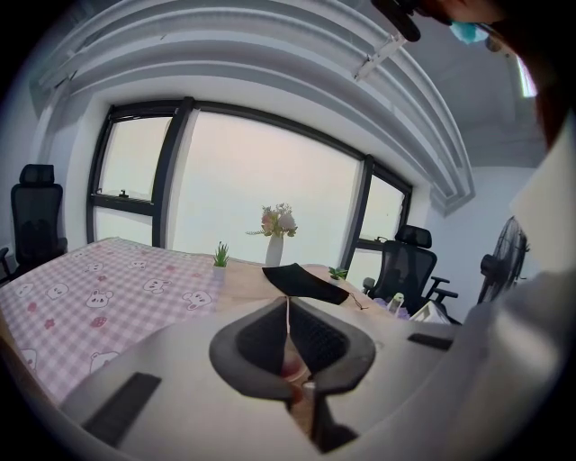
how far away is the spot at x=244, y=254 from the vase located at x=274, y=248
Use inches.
22.0
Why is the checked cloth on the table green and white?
The checked cloth is actually pink and white, not green.
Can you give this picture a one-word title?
Workspace
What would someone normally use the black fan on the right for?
It is used to move air around and keep people cool.
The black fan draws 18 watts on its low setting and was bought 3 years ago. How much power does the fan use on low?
The fan uses 18 watts on its low setting.
